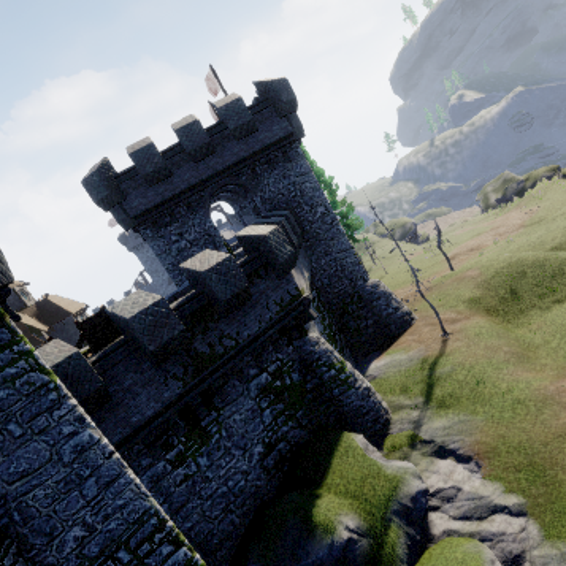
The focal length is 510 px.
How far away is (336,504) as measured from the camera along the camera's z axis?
17072mm

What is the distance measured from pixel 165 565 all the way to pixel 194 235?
19.5 meters

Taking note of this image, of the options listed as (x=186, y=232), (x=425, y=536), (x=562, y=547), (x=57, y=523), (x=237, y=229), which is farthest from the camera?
(x=237, y=229)

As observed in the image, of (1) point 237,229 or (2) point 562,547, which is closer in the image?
(2) point 562,547

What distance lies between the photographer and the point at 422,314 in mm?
30179

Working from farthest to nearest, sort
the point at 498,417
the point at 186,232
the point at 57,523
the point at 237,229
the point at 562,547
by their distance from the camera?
the point at 237,229 > the point at 186,232 > the point at 498,417 > the point at 562,547 > the point at 57,523

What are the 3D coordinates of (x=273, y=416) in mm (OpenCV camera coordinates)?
(-291, 5361, 20201)

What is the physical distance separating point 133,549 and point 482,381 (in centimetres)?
1498

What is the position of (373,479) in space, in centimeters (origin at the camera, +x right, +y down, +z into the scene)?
(320, 693, 1710)

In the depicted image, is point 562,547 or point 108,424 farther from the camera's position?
point 108,424

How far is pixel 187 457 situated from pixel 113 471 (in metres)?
6.56

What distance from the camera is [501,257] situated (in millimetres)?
31567

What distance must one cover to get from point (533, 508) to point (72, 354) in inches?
574

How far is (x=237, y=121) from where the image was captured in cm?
2777

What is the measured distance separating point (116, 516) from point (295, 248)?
14.2 m

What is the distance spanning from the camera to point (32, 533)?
1086cm

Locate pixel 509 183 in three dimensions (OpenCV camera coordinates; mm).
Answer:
(34979, -15286, 74786)

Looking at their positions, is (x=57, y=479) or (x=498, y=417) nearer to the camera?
(x=57, y=479)

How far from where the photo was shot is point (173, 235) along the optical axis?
29005mm

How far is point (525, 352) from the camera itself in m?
22.1

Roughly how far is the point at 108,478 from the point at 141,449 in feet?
18.9

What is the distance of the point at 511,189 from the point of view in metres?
67.6

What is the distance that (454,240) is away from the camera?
5969 centimetres
